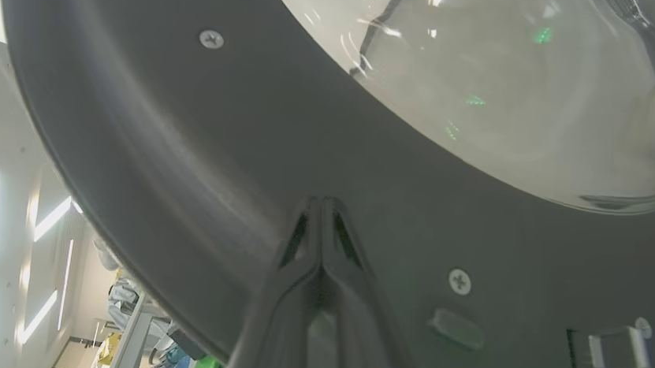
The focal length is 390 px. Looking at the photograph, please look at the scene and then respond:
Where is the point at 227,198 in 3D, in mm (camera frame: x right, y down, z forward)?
(-31, 4, 118)

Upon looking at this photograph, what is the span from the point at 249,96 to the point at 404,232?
7.2 cm

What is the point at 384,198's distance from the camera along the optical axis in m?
0.140

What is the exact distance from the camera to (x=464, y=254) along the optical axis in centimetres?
14.1

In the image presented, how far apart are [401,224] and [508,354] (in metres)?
0.053

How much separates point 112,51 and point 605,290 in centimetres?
19.8

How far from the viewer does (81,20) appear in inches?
4.87

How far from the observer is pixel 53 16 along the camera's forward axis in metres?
0.127

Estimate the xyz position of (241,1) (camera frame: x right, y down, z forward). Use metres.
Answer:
(-0.035, -0.074, 0.154)

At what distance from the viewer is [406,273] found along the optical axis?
13.1 centimetres

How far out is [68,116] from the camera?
121 mm

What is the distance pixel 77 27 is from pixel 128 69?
25mm

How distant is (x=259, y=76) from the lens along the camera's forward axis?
0.466 feet

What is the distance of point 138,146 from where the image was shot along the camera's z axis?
0.390 ft

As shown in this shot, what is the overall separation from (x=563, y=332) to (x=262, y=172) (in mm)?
118

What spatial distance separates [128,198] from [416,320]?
0.096 metres

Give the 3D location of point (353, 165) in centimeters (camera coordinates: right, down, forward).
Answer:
(0.9, -0.7, 14.0)

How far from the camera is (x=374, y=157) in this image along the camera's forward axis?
0.480 ft
